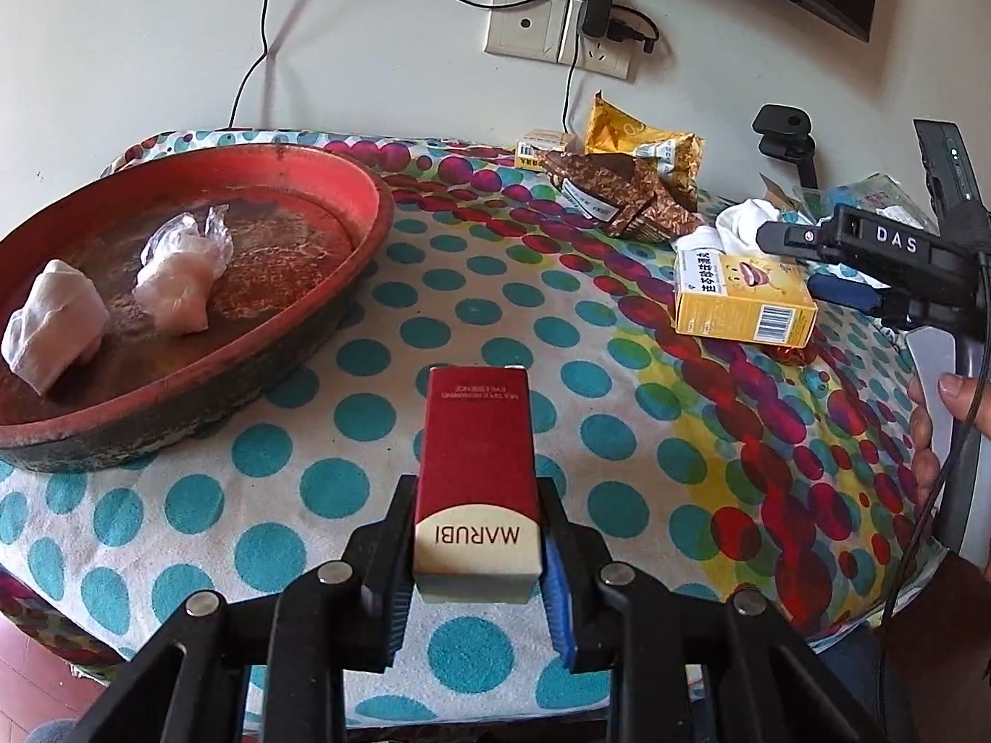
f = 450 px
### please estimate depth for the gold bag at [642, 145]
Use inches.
It's 12.3 inches away.

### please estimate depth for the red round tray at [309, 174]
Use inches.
It's 12.1 inches away.

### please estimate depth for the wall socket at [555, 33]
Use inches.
It's 15.1 inches away.

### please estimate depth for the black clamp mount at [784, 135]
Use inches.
It's 15.2 inches away.

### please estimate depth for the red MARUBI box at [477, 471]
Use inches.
It's 4.1 inches away.

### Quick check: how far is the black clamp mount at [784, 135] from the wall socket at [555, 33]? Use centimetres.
It's about 29.8 centimetres.

